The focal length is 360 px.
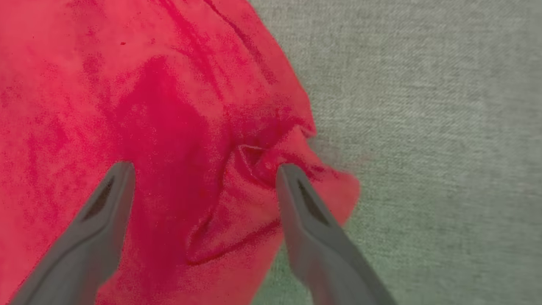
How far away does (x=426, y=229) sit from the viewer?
13.3 cm

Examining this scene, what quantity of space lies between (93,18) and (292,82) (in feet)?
0.281

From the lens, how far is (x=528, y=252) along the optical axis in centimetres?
13.1

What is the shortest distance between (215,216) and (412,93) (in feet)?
0.264

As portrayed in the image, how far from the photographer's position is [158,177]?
0.129 metres

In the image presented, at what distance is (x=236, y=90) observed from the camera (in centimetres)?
12.6

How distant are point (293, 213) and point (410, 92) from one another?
7.1cm

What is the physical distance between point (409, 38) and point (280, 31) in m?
0.046

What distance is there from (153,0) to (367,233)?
0.117 meters

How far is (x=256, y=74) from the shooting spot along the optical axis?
12.8 centimetres

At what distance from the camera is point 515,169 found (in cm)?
13.3

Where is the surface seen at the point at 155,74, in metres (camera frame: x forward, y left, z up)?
(0.128, 0.042, 0.029)

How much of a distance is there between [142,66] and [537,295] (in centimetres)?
14.8

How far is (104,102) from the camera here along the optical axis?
0.132 m

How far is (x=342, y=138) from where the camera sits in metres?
0.136

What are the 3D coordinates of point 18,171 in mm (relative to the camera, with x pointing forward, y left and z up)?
(132, 101, -9)

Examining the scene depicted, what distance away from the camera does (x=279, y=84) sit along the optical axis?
13.3cm

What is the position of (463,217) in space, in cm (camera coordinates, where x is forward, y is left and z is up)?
(13.3, -6.0, -2.0)
